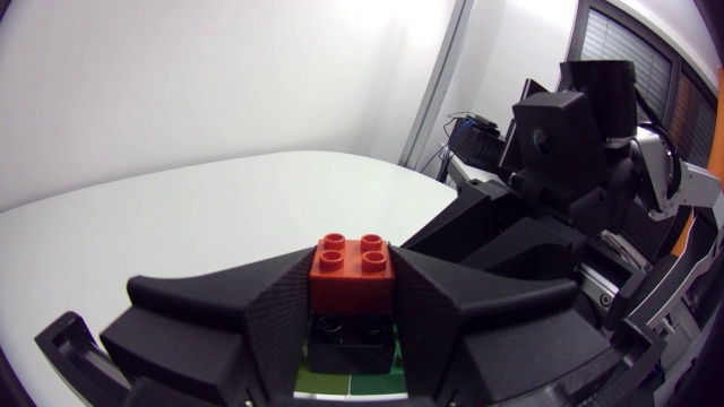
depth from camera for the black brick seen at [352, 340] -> About 77 millimeters.
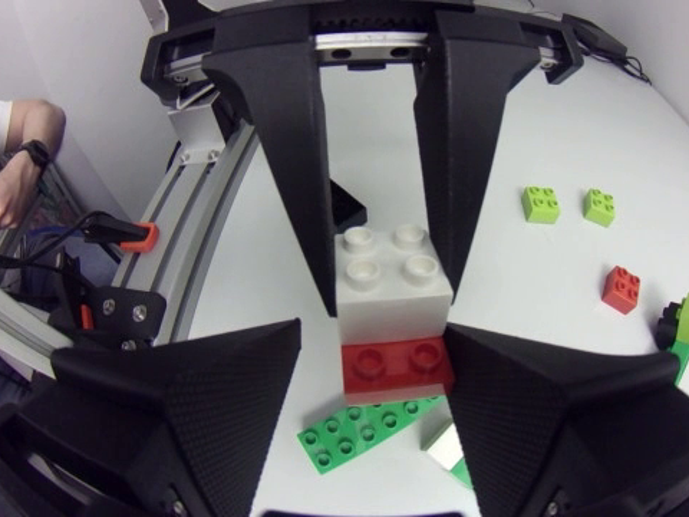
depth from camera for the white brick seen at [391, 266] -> About 93 millimeters.
